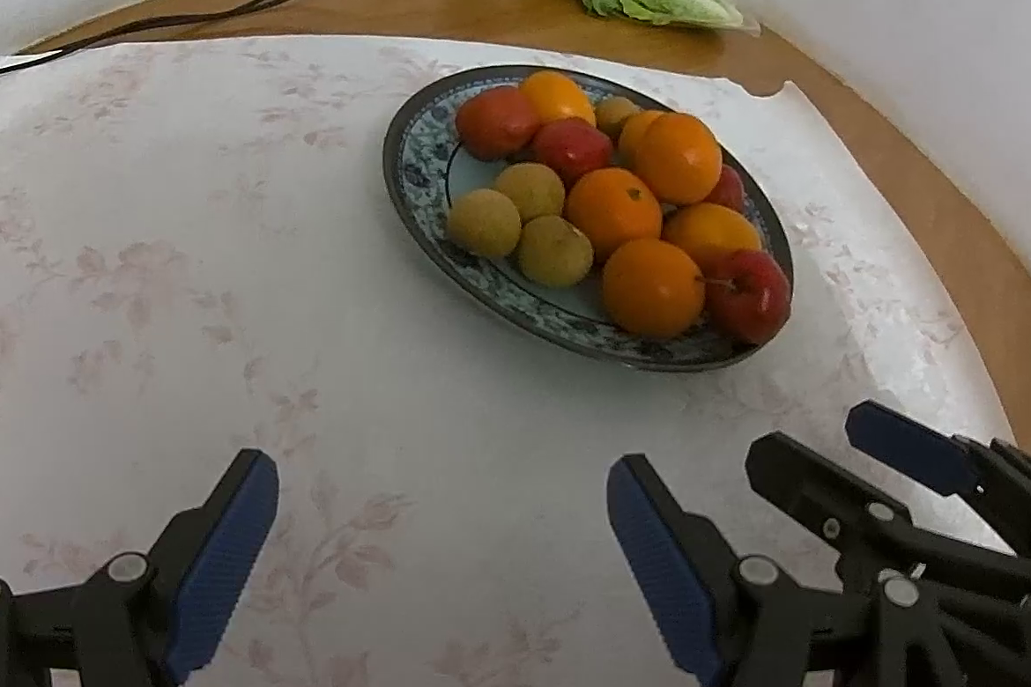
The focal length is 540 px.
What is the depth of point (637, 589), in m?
0.130
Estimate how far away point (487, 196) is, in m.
0.173
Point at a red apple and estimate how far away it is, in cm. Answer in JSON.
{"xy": [748, 289], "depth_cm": 14.8}
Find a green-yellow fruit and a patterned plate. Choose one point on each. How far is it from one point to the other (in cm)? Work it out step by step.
Green-yellow fruit: at (484, 221), depth: about 17.0 cm
Patterned plate: at (429, 169), depth: about 20.6 cm
Difference across the image: about 3.2 cm
Depth difference = 20.6 - 17.0 = 3.6 cm
Straight-line distance = sqrt(difference across the image^2 + depth difference^2) = sqrt(3.2^2 + 3.6^2) = 4.8 cm
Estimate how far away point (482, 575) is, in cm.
12.8
